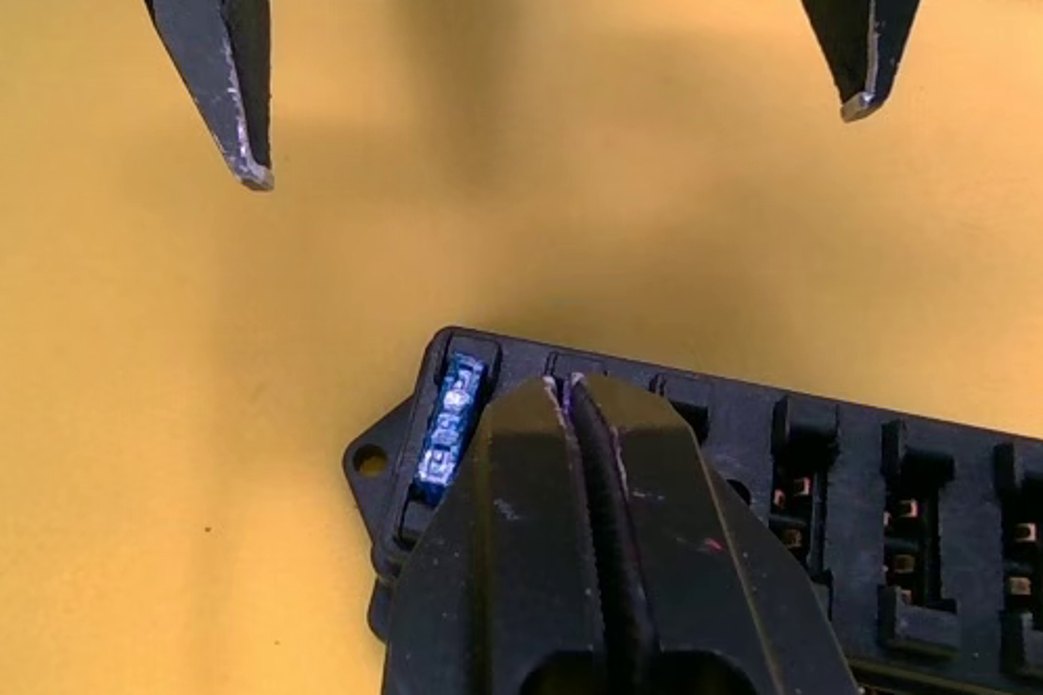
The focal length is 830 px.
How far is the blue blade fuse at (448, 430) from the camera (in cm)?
12.1
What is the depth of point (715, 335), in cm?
14.2
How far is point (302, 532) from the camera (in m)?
0.13
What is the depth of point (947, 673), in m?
0.11
